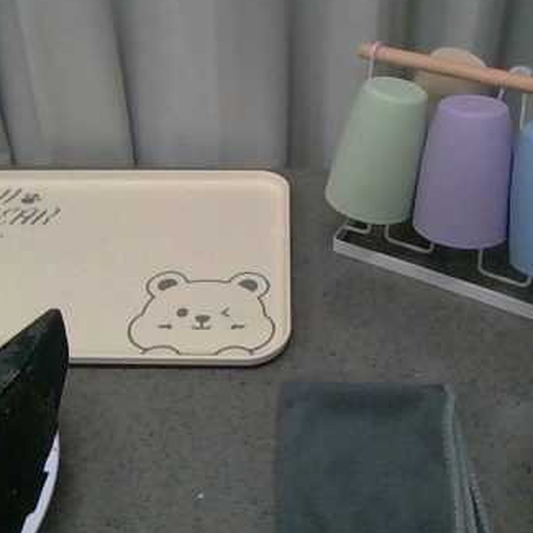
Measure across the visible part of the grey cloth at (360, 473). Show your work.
Actual size ~ 12.1 cm
Endpoints: (276, 473), (473, 473)
Apparent size = 473 - 276 = 197 px
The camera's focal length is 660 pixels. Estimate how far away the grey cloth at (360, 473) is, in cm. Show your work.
Distance = focal length * actual size / apparent size = 660 * 12.1 / 197 = 40.5 cm
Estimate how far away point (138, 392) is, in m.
0.468
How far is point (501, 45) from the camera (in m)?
0.713
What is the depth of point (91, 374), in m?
0.483
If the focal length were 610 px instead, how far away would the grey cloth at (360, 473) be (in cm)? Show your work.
Distance = focal length * actual size / apparent size = 610 * 12.1 / 197 = 37.5 cm
